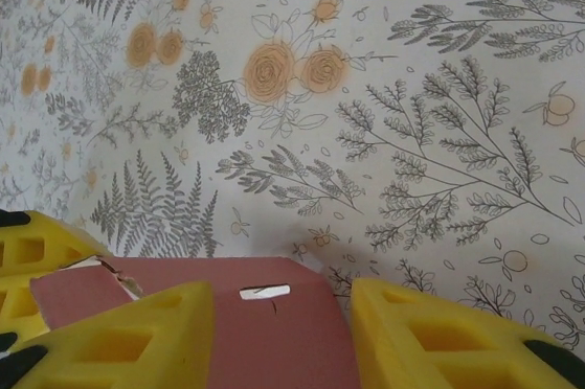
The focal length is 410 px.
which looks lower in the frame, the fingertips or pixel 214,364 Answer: pixel 214,364
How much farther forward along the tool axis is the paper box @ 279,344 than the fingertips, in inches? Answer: roughly 1.8 in
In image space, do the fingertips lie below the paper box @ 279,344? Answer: no
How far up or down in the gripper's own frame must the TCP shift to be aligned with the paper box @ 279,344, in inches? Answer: down 2.8 in
